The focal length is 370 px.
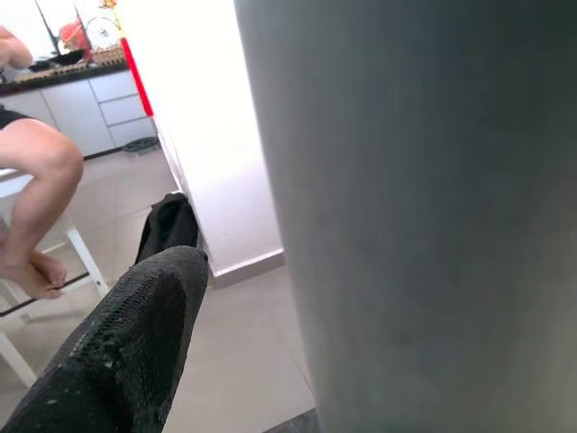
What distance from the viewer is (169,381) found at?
0.070 metres

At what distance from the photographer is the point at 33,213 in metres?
1.006

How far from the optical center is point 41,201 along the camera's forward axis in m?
1.003

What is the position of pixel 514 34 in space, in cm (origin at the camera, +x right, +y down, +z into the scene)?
(4.0, -3.1, 6.5)

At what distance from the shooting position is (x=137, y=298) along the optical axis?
0.069 meters

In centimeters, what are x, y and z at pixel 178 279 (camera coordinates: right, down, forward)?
(-2.3, 1.4, 8.0)

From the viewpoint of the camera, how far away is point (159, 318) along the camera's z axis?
0.231 ft

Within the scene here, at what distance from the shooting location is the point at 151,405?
64mm

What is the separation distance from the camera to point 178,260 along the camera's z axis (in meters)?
0.088

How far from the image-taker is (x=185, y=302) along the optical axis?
0.079 m

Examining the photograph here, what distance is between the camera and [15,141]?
0.967 metres

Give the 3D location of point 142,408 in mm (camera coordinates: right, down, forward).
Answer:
(-24, 33, 63)
